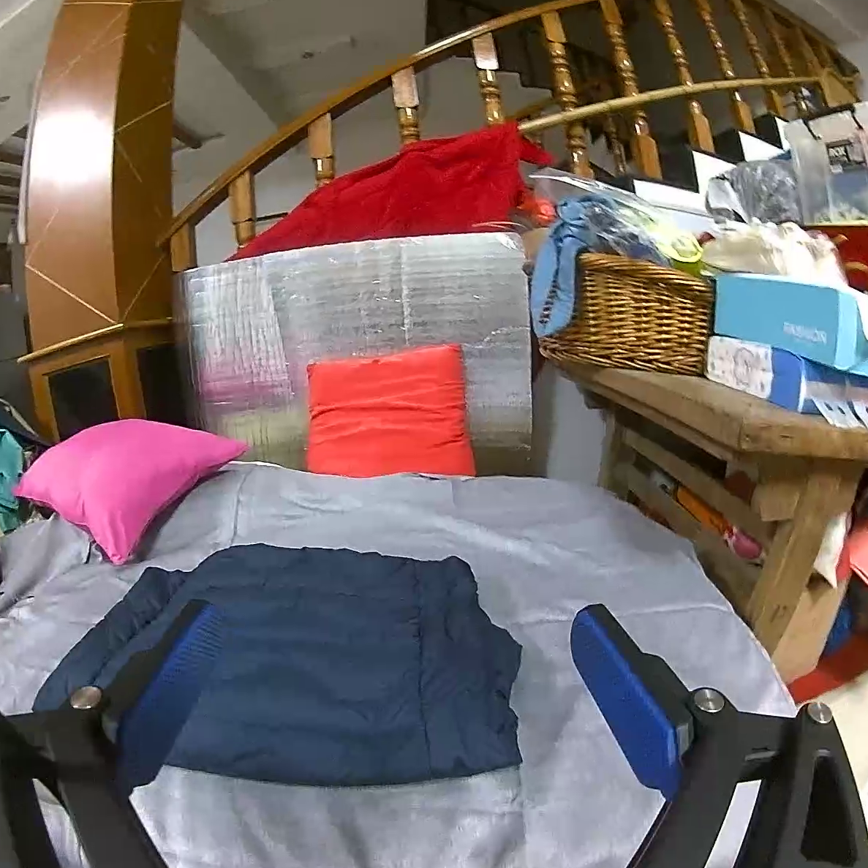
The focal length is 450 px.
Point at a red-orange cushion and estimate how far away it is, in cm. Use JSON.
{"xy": [379, 413], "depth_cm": 108.9}
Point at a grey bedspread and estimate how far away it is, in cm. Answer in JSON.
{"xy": [558, 823], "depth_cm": 26.1}
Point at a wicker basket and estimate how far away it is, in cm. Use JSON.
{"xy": [639, 314], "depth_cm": 68.3}
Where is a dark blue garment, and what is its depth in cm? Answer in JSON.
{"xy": [358, 668], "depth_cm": 38.7}
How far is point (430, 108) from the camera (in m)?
2.951
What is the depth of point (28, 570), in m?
0.643
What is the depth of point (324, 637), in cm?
42.3
